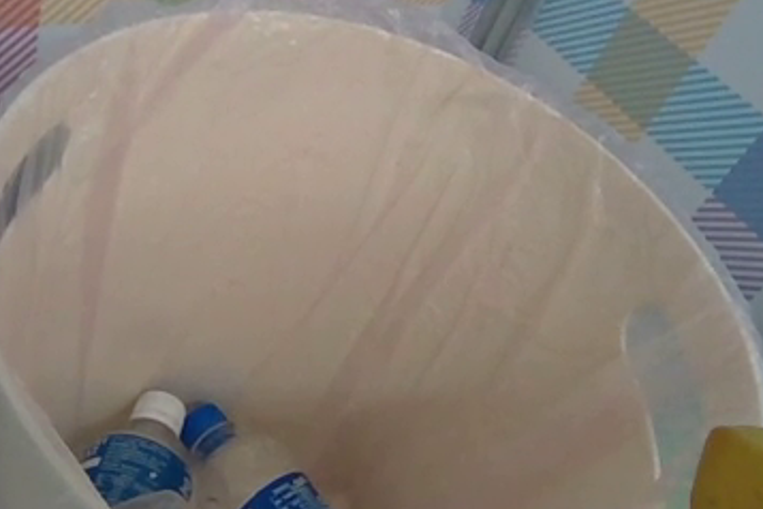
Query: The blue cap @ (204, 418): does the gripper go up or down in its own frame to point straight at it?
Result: down
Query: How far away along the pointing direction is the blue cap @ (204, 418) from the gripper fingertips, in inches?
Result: 12.5 in
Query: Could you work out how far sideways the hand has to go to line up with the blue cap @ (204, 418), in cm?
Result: 3.7 cm to the left
